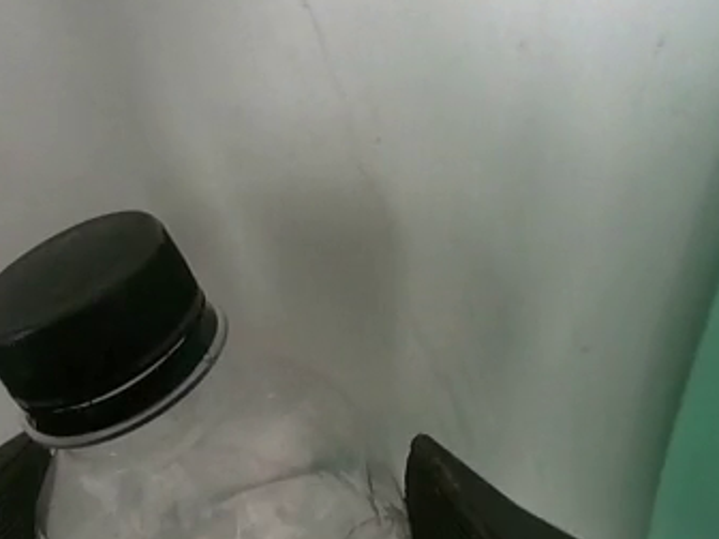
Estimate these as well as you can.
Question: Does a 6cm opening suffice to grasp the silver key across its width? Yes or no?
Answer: no silver key visible

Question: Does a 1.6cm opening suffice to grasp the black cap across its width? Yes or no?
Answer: no

